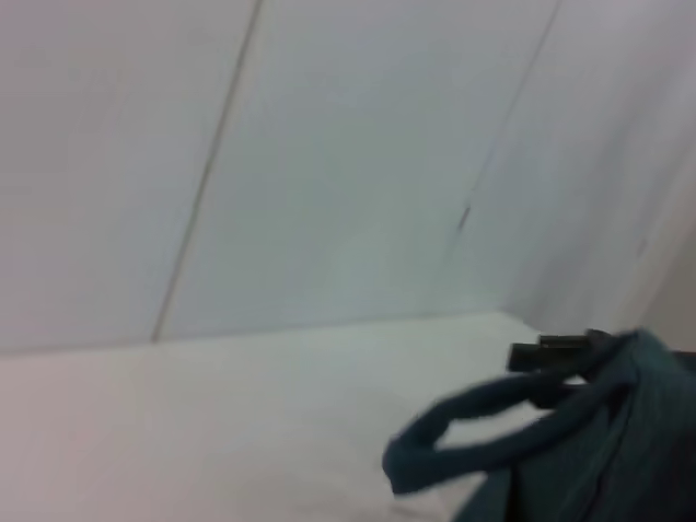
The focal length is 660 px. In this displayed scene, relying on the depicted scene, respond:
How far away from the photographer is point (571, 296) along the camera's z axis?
3.853 feet

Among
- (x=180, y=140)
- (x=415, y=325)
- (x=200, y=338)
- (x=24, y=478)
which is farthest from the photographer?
(x=415, y=325)

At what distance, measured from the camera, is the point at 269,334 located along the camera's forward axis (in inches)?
23.07

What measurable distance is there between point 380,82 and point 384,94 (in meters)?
0.014

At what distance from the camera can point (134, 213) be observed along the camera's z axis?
43.5 centimetres

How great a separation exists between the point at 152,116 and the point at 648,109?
0.836 metres

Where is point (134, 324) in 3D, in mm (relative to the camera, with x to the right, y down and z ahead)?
(-154, 46, 481)

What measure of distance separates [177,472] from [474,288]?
0.565m

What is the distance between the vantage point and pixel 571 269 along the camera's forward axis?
1.108 m

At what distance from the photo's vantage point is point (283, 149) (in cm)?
50.4

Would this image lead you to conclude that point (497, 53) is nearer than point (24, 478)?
No

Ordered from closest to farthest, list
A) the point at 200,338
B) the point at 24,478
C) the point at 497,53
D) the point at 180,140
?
the point at 24,478
the point at 180,140
the point at 200,338
the point at 497,53

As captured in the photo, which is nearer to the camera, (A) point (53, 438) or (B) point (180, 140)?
(A) point (53, 438)

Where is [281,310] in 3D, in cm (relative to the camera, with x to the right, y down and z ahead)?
(-5.9, 4.4, 59.7)

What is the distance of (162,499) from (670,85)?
38.27 inches

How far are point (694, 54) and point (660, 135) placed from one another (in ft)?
0.433

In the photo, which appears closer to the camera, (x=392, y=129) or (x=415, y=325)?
(x=392, y=129)

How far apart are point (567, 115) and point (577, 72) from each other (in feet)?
0.180

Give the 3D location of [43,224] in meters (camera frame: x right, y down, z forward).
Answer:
(-0.179, -0.021, 0.394)

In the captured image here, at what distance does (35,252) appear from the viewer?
0.399m

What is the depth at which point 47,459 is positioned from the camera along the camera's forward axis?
1.152 feet

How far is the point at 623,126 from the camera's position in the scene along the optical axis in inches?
38.06

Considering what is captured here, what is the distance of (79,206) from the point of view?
405 millimetres
